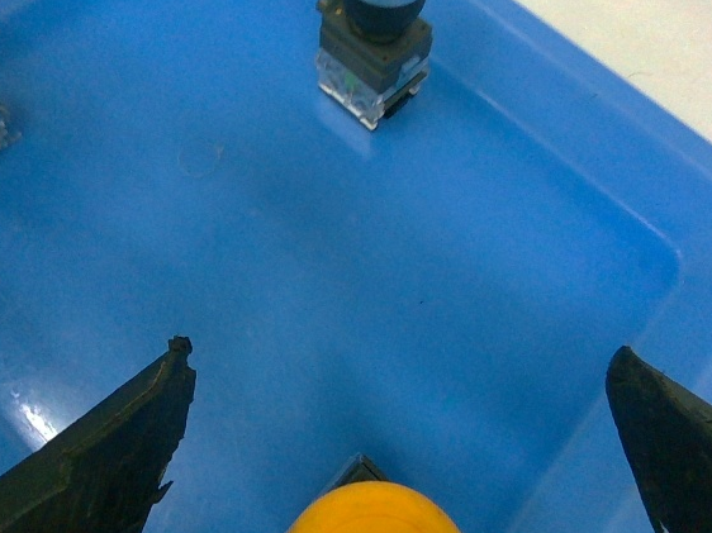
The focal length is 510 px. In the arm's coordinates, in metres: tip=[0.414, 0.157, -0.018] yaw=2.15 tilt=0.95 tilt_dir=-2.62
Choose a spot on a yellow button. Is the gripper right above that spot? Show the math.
Yellow button: at (371, 517)
Going straight down, the gripper lands at: (366, 411)
Offset right in the image: about -0.006 m
Offset up in the image: about -0.027 m
Image right, in the arm's axes = (cos(yaw), sin(yaw)) = (cos(2.15), sin(2.15)) = (-0.547, 0.837)
Image up, in the arm's axes = (-sin(yaw), cos(yaw)) = (-0.837, -0.547)
Move = offset right * image right + offset up * image up = -0.006 * (-0.547, 0.837) + (-0.027) * (-0.837, -0.547) = (0.026, 0.010) m
Target = tip + move = (0.414, 0.157) + (0.026, 0.010) = (0.440, 0.167) m
Length of the move = sqrt(0.026^2 + 0.010^2) = 0.028 m
Lined up (within 0.02 m)? 0.028 >= 0.02, so no
